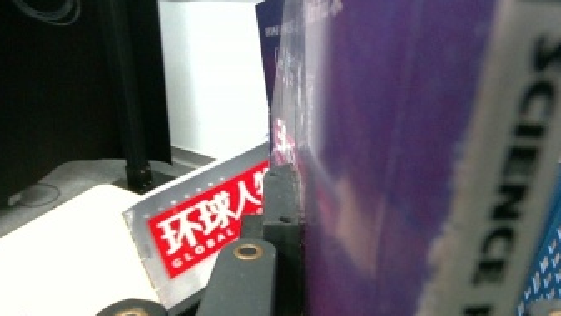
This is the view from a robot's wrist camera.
- Please report the distance between the lens and the spot at column 258, row 180. Report lengths in m. Answer in a sentence.
- Judging by eye, the spot at column 258, row 180 is 0.31 m from the camera.
- Please report the distance between the lens and the spot at column 84, row 132. Report lengths in m. Answer in a sentence.
- Judging by eye, the spot at column 84, row 132 is 1.72 m from the camera.
- Please report the distance between the lens and the spot at column 200, row 59. Report lengths in m. Answer in a sentence.
- Judging by eye, the spot at column 200, row 59 is 1.76 m from the camera.
- Please report the distance between the lens and the spot at column 124, row 27. Report lengths in m. Answer in a sentence.
- Judging by eye, the spot at column 124, row 27 is 1.51 m from the camera.
- Please report the distance between the lens and the spot at column 290, row 253. Report lengths in m. Answer in a sentence.
- Judging by eye, the spot at column 290, row 253 is 0.09 m from the camera.
- Please report the distance between the lens and the spot at column 62, row 10. Report lengths in m. Answer in a sentence.
- Judging by eye, the spot at column 62, row 10 is 1.44 m from the camera.
- How much is the distance from the spot at column 62, row 10 to the spot at column 258, row 180? Report lengths in m. Answer in a sentence.
- Measured point to point, the spot at column 62, row 10 and the spot at column 258, row 180 are 1.54 m apart.
